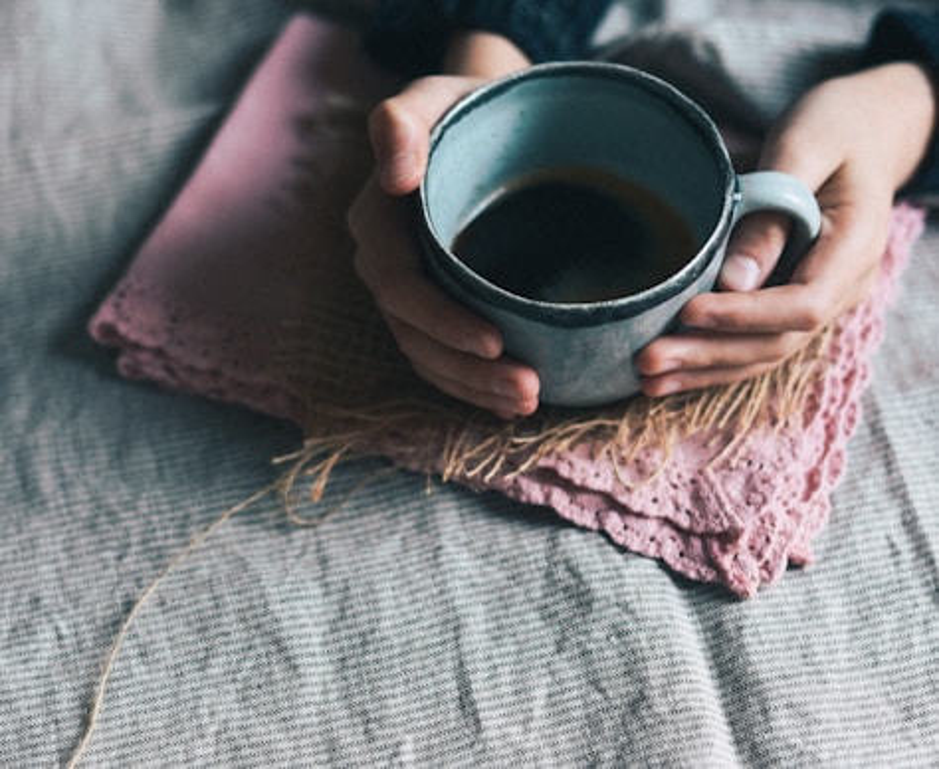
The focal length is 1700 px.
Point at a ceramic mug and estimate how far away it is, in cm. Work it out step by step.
Position in the image: (605, 161)
Edge pixels: (422, 228), (815, 201)
Size in pixels = √((815 − 422)² + (228 − 201)²) = 394 px
Real size ≈ 11.6 cm
Depth = focal length × real size ÷ size in pixels = 1700 × 11.6 ÷ 394 = 50.1 cm
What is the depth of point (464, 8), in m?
0.59
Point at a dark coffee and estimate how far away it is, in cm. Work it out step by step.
Position in the image: (575, 236)
Edge pixels: (454, 238), (694, 238)
Size in pixels = 694 − 454 = 240 px
Real size ≈ 7.2 cm
Depth = focal length × real size ÷ size in pixels = 1700 × 7.2 ÷ 240 = 51.0 cm
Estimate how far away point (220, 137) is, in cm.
59.4
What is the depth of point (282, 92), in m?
0.61
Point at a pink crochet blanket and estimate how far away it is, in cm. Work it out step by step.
Position in the image: (306, 278)
Edge pixels: (169, 213), (823, 516)
Size in pixels = √((823 − 169)² + (516 − 213)²) = 721 px
Real size ≈ 23.4 cm
Depth = focal length × real size ÷ size in pixels = 1700 × 23.4 ÷ 721 = 55.2 cm
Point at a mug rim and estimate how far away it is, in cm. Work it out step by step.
Position in the image: (609, 304)
Edge pixels: (430, 248), (728, 153)
Size in pixels = √((728 − 430)² + (248 − 153)²) = 313 px
Real size ≈ 8.4 cm
Depth = focal length × real size ÷ size in pixels = 1700 × 8.4 ÷ 313 = 45.6 cm
